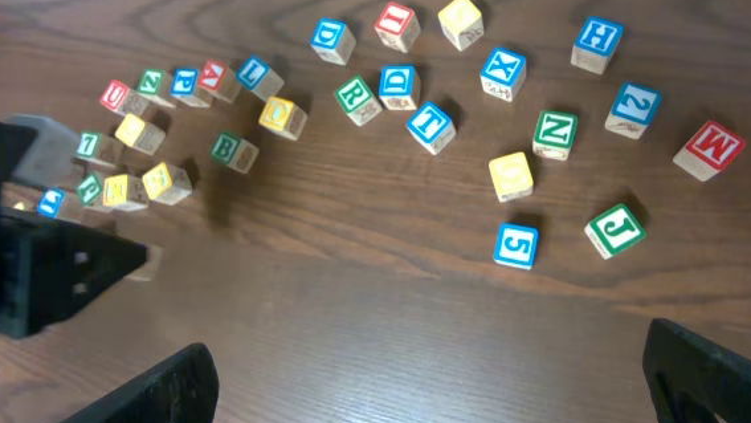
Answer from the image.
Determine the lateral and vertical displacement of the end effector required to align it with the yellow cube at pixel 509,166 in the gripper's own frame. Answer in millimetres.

right by 74 and down by 42

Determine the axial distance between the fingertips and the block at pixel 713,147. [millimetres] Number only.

239

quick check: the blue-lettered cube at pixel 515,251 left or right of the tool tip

right

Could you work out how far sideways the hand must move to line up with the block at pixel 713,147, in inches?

right by 8.7

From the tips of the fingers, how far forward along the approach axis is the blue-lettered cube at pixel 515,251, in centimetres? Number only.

22.2

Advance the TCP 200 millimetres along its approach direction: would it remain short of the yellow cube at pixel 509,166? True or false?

true

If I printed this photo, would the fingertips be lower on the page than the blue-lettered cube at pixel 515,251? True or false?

true

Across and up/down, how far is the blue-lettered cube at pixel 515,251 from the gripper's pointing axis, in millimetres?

right by 77 and down by 98

